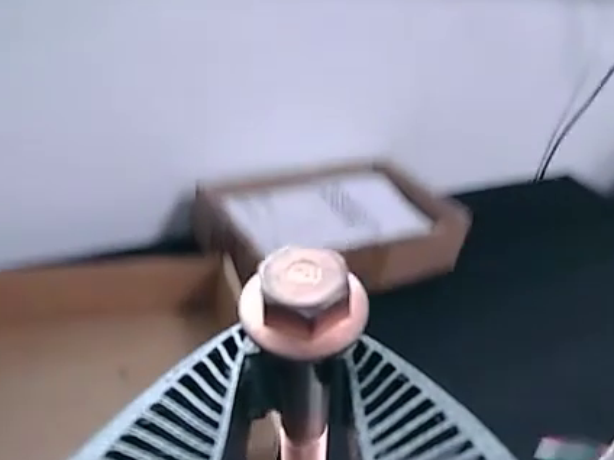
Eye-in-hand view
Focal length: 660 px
Which of the two, the bolt or the cardboard box at (403, 262), is further from the camera? Tell me briefly.
Answer:
The cardboard box is farther.
the bolt broader than 0.03 m
Write 1 for yes and 0 for no.
Answer:
0
